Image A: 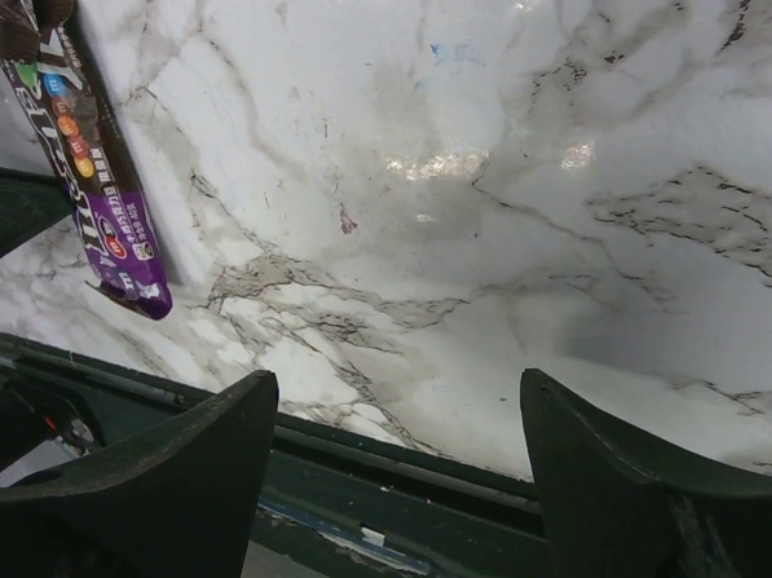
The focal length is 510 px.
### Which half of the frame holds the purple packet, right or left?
Left

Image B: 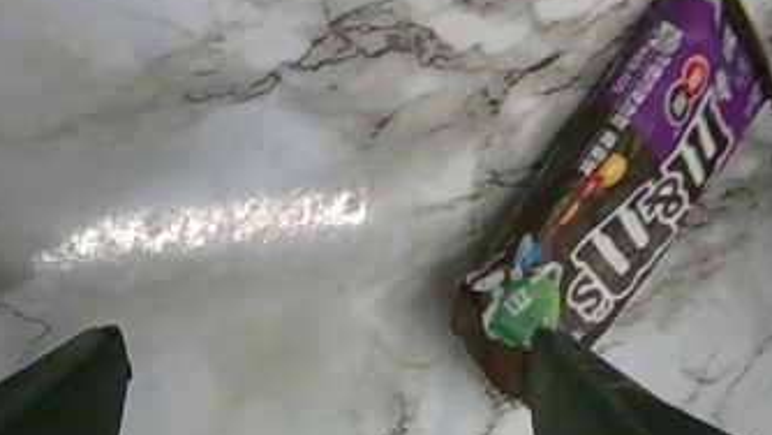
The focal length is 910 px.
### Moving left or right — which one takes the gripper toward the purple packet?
Right

